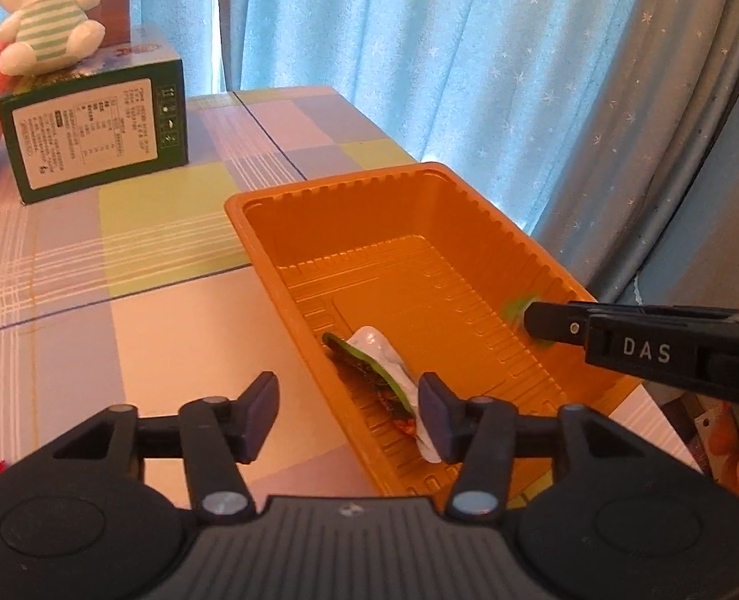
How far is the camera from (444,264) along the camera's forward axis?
1.281ft

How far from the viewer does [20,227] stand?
0.321 metres

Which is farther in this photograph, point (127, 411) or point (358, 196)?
point (358, 196)

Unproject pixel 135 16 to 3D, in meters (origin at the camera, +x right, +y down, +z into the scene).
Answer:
(-0.361, -0.438, 0.482)

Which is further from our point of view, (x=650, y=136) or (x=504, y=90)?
(x=650, y=136)

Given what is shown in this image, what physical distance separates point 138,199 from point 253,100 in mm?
295

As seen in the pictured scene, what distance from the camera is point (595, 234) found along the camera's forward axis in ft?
3.658

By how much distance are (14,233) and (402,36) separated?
0.688 metres

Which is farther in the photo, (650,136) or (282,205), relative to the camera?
(650,136)

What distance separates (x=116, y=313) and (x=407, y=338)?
226mm

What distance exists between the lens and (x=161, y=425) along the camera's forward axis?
89mm

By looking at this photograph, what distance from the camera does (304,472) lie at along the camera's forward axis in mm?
240

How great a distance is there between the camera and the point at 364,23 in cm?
63.4

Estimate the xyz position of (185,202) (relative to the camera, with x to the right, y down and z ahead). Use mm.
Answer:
(-181, -96, 388)

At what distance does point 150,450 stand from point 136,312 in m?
0.242

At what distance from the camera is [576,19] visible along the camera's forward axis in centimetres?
64.7

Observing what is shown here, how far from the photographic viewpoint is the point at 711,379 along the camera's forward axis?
10.0 centimetres
